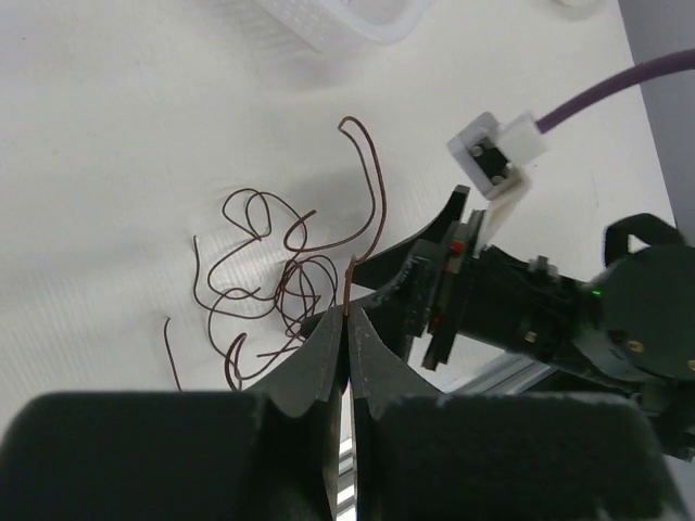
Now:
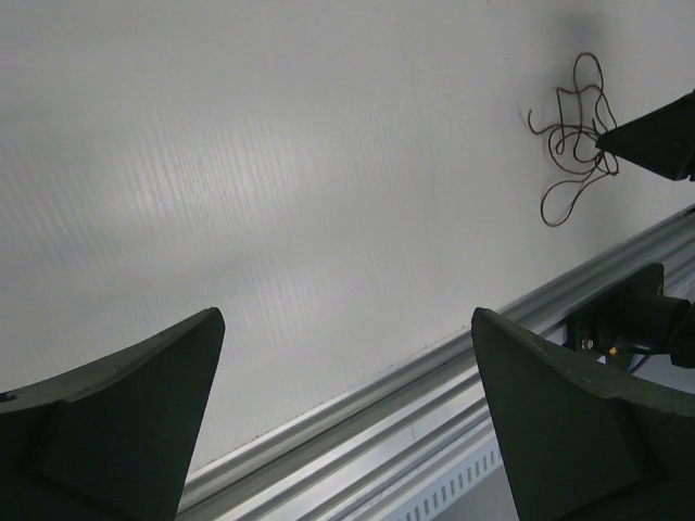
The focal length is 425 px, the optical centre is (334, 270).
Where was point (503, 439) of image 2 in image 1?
on the gripper
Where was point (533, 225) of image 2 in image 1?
hidden
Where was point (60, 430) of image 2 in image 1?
on the gripper
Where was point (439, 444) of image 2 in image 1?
out of view
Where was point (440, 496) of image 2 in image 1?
out of view
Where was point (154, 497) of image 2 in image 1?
on the gripper
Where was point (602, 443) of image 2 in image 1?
on the gripper
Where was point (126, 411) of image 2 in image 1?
on the gripper
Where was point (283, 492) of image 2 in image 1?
out of view
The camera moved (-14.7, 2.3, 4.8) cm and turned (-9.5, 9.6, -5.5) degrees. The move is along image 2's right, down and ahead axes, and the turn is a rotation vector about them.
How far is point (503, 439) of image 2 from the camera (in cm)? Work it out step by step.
Match in image 1: it moves with the camera, so can't triangulate
Depth by eye ≈ 11.8 cm
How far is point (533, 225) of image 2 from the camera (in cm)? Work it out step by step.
Match in image 1: hidden, so can't triangulate
Depth by eye ≈ 39.5 cm
